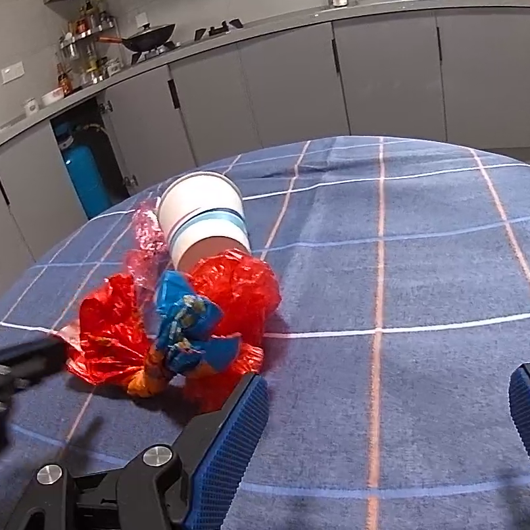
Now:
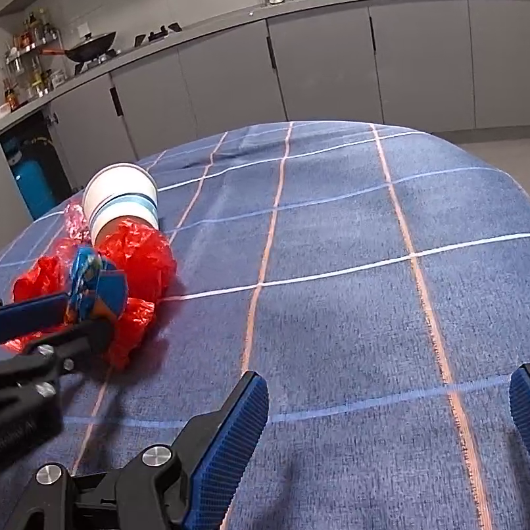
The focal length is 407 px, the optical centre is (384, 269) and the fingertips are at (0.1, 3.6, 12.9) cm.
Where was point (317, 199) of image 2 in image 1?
[427, 232]
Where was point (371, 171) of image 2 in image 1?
[483, 206]
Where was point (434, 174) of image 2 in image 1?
out of view
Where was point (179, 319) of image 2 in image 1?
[285, 362]
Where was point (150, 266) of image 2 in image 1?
[256, 304]
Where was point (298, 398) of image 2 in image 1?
[442, 469]
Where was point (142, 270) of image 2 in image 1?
[248, 309]
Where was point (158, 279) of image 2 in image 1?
[262, 317]
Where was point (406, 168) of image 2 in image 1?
[519, 205]
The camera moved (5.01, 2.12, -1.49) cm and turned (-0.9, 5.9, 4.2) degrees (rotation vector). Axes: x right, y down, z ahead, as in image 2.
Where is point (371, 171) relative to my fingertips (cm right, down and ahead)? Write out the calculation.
In image 1: (483, 206)
Lens distortion: small
With the camera's turn undone = (483, 206) rotated by (0.9, -5.9, -4.2) degrees = (435, 195)
Disparity in x = 435 − 371 = 64 px
Pixels from centre = 435 − 384 = 51 px
Depth = (focal length × move right − pixels from centre × move ahead) ÷ disparity = (407 × 5.01 − 51 × (-1.49)) ÷ 64 = (2039.07 − (-75.99)) ÷ 64 = 2115.06 ÷ 64 = 33.0 cm
Right of the camera = (x − centre x) × depth ÷ focal length = (371 − 384) × 33.0 ÷ 407 = -1.1 cm
Down from the camera = (y − centre y) × depth ÷ focal length = (171 − 269) × 33.0 ÷ 407 = -7.9 cm
From the fingertips = (right, down, depth) − fingertips = (-1.1, -7.9, 33.0) − (0.1, 3.6, 12.9) = (-1.2, -11.5, 20.1) cm
Between the fingers? no
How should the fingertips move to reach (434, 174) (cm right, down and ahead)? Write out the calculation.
In image 1: out of view, so can't triangulate
Estimated depth ≈ 29.9 cm
Right of the camera ≈ 3.8 cm
Down from the camera ≈ -7.1 cm
From the fingertips = (right, down, depth) − fingertips = (3.8, -7.1, 29.9) − (0.1, 3.6, 12.9) = (3.7, -10.7, 17.0) cm
Between the fingers? no
